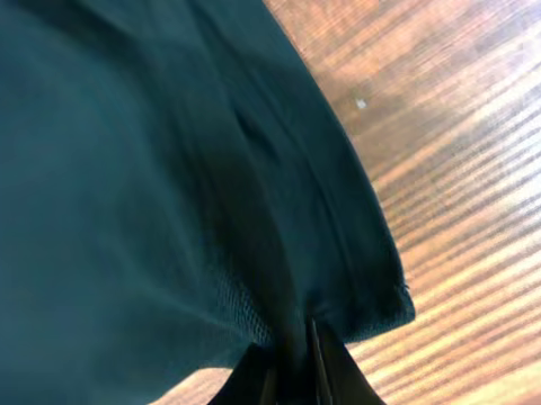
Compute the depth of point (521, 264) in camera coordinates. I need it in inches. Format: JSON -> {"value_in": 5.3}
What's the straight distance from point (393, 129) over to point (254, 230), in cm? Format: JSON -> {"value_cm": 6.6}
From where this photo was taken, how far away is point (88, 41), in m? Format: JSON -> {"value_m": 0.142}
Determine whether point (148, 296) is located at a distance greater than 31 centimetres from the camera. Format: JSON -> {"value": false}
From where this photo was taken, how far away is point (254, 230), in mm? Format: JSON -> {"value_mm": 148}
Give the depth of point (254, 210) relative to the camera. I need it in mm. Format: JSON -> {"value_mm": 146}
